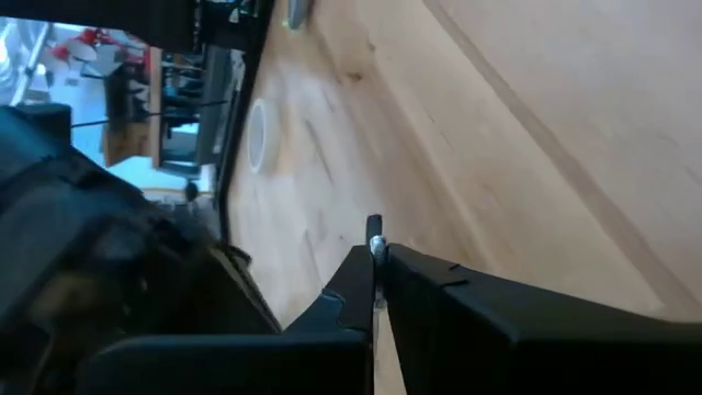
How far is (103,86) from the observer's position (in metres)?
2.051

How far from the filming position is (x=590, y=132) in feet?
0.399

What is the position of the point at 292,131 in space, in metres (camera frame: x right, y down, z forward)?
(-0.069, -0.079, 0.400)

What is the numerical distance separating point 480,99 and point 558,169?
0.051m

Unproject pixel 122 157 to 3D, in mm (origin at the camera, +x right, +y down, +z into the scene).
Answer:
(-1638, -308, 2491)

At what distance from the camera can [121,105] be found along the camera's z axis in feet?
7.170

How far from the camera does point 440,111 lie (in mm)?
189

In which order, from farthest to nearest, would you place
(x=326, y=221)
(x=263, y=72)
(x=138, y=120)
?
1. (x=138, y=120)
2. (x=263, y=72)
3. (x=326, y=221)

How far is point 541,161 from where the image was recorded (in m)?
0.138

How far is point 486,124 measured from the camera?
0.161 m

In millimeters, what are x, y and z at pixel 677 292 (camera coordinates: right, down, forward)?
(92, 26, 100)

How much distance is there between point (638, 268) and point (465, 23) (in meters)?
0.131

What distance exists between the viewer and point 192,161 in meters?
2.766

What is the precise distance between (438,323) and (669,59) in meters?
0.106

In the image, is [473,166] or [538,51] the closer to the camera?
[538,51]

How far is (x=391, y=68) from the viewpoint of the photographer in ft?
0.755

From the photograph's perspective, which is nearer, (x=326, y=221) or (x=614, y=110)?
(x=614, y=110)

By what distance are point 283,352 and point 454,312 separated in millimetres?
35

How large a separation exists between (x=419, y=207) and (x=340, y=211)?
0.327 feet

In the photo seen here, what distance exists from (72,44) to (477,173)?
2.246 meters

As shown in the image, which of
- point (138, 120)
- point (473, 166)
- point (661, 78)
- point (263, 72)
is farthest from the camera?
point (138, 120)

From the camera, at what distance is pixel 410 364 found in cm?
8.2
